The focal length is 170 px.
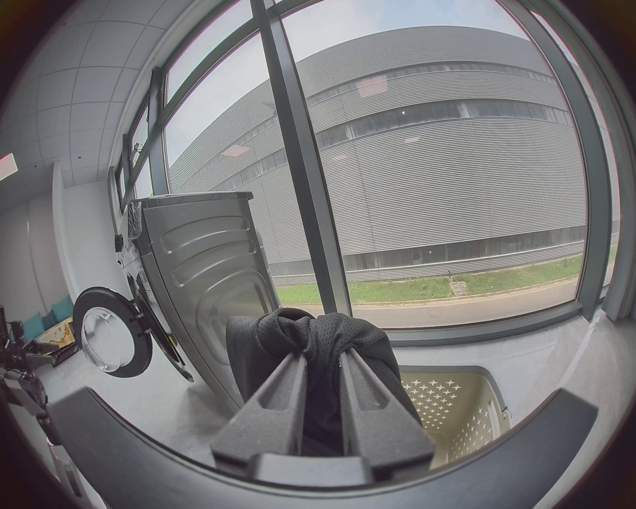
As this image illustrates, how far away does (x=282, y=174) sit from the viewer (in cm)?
75.4

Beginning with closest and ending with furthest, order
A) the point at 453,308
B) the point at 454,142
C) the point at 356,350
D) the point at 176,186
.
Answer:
1. the point at 356,350
2. the point at 454,142
3. the point at 453,308
4. the point at 176,186

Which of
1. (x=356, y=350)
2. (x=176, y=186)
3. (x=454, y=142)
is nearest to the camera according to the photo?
(x=356, y=350)

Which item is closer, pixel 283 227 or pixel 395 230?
pixel 395 230

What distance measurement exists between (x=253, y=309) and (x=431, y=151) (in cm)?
82.8

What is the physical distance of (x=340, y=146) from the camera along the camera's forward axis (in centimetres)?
59.9

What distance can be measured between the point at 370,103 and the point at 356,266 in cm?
66.8

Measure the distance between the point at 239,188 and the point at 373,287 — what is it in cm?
86.7

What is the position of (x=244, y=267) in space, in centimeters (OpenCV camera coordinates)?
(-23.9, 4.2, 53.5)

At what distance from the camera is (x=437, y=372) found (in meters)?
0.285

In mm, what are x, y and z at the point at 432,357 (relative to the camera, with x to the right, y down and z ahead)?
(514, 466, 614)

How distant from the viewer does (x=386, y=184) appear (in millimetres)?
585

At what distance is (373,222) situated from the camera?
0.657 metres

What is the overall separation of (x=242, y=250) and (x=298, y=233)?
329 millimetres

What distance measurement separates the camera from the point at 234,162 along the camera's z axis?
84.0 cm

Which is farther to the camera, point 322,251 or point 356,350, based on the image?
point 322,251

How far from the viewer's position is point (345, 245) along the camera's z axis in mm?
733

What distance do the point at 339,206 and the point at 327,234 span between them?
4.85 inches

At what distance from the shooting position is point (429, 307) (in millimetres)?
683

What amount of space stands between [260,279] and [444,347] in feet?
2.870

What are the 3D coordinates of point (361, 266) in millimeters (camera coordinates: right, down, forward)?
(190, 55, 743)

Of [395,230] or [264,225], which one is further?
[264,225]

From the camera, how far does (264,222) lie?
855 millimetres
